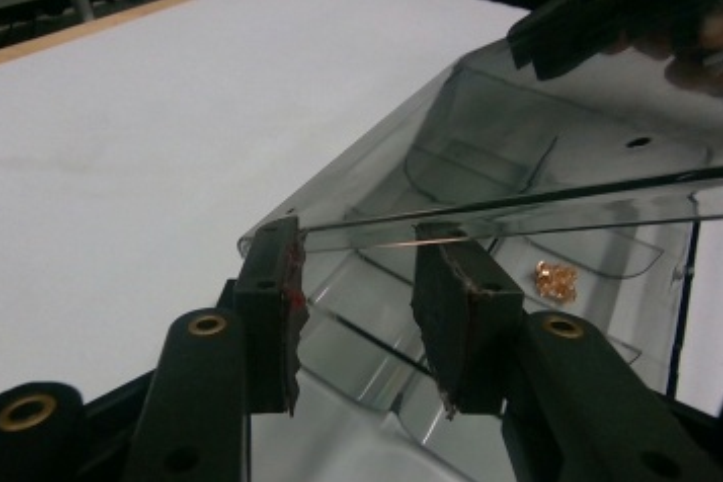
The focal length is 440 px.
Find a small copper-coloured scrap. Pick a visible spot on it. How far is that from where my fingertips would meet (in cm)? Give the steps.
Where the fingertips would meet: pixel (357, 266), depth ≈ 11.2 cm
Small copper-coloured scrap: pixel (555, 276), depth ≈ 19.4 cm
Forward = object depth - fingertip depth = 19.4 - 11.2 = 8.2 cm
Right of the fingertips ≈ 9.6 cm
Down from the fingertips ≈ 0.9 cm
Straight-line distance = sqrt(forward^2 + right^2 + down^2) = sqrt(8.2^2 + 9.6^2 + 0.9^2) = 12.7 cm
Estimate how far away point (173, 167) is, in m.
0.245
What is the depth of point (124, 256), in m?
0.199
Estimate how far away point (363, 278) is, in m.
0.192
